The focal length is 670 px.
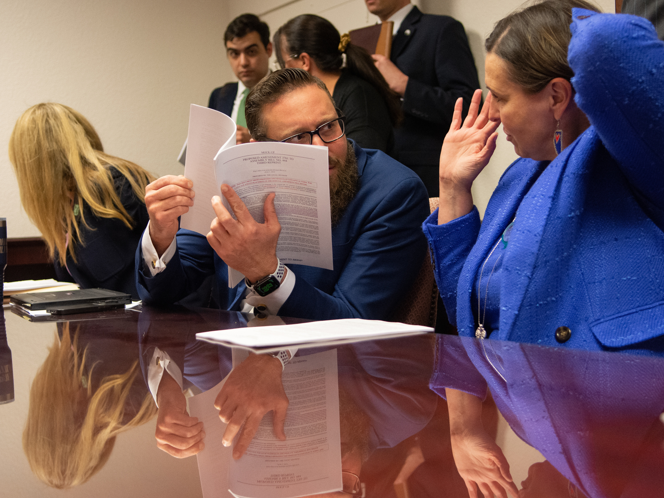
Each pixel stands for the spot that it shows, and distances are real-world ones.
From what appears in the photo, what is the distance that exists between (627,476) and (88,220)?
74.3 inches

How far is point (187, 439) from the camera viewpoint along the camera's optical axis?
513 millimetres

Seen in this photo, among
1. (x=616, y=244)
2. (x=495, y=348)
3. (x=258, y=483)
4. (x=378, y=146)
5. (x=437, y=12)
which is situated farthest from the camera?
(x=437, y=12)

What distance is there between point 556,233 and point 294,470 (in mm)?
719

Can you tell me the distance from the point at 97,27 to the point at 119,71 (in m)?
0.30

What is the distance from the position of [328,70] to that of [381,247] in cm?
132

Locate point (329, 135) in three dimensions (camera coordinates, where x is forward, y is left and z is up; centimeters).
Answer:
(153, 1, 26)

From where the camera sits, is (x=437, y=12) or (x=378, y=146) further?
(x=437, y=12)

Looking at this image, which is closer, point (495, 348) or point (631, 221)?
point (495, 348)

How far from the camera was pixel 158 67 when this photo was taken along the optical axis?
4472 millimetres

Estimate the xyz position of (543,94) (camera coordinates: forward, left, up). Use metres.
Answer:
(1.17, -0.37, 0.27)

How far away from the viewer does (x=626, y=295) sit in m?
0.98

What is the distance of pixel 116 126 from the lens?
435cm

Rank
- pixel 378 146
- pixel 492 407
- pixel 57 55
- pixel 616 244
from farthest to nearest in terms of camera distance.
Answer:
pixel 57 55
pixel 378 146
pixel 616 244
pixel 492 407

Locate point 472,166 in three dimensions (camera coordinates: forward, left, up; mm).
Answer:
(1306, -273, 160)

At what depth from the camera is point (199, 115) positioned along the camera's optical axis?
1.28 metres

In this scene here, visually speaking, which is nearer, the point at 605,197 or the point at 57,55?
the point at 605,197

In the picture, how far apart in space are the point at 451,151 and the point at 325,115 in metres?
0.33

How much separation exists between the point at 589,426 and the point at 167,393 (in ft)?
1.26

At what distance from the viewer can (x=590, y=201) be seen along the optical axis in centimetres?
105

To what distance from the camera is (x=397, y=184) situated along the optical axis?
4.94 ft

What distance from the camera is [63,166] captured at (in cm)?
218

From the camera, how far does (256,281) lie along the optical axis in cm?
130
